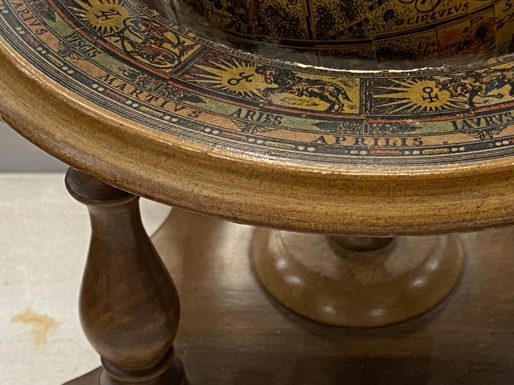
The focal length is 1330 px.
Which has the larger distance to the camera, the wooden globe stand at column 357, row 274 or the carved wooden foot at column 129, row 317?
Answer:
the wooden globe stand
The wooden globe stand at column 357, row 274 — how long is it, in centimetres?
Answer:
6.9 centimetres
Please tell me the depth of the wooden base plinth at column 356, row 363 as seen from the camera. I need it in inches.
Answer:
17.2 inches
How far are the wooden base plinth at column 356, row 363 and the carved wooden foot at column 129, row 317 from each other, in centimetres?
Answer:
8.4 centimetres
